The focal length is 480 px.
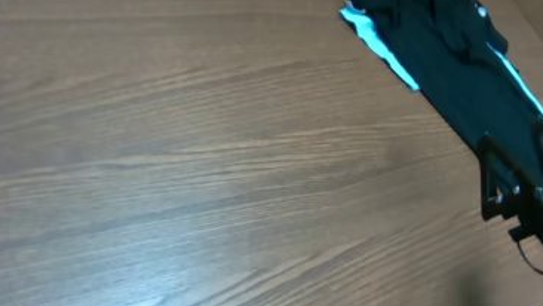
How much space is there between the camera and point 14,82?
54.7 cm

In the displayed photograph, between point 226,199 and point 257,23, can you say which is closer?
point 226,199

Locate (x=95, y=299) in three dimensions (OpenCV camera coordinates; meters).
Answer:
(-0.168, 0.140, 0.461)

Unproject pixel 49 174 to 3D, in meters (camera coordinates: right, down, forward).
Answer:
(-0.232, 0.023, 0.508)

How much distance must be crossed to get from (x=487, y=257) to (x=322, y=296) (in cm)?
26.6

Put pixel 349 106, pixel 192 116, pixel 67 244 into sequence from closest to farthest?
pixel 67 244 < pixel 192 116 < pixel 349 106

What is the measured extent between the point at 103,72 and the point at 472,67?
0.601 metres

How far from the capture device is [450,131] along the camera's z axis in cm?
76.0

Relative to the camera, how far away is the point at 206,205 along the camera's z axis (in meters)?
0.550

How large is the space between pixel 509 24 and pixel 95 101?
2.789ft

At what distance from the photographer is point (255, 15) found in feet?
2.435

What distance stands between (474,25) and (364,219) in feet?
1.566

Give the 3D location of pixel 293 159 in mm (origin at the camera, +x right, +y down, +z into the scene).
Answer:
(28, 9, 625)

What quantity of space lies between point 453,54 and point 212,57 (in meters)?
0.422

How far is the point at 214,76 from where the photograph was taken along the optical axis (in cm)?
65.2

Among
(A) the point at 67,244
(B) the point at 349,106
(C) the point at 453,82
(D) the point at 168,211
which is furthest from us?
(C) the point at 453,82

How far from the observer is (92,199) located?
51.0 cm

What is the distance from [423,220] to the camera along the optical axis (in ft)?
2.125

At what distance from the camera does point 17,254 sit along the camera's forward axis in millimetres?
458

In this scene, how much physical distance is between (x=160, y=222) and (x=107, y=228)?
5.5 centimetres

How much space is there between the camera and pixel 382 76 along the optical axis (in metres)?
0.772

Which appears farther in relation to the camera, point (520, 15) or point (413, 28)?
point (520, 15)

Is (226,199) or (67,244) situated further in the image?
(226,199)
